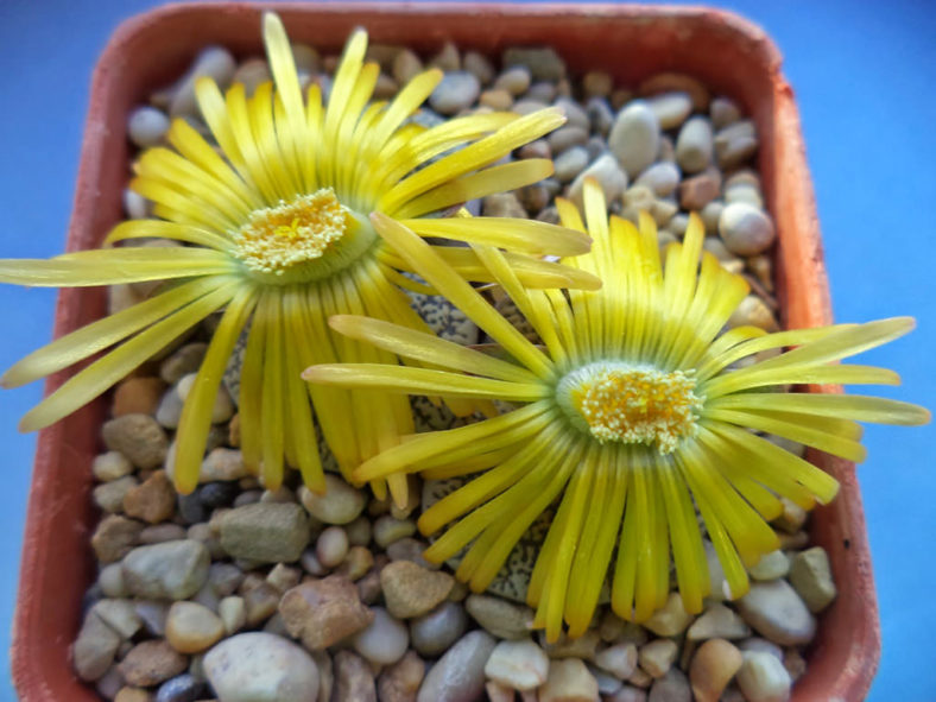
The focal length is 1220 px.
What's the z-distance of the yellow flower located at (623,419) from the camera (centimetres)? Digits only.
7.9

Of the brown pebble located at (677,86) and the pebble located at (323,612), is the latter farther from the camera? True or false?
False.

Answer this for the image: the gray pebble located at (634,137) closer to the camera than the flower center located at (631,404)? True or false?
False.

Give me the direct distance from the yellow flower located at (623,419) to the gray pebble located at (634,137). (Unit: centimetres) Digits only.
3.0

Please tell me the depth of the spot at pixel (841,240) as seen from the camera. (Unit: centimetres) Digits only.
11.2

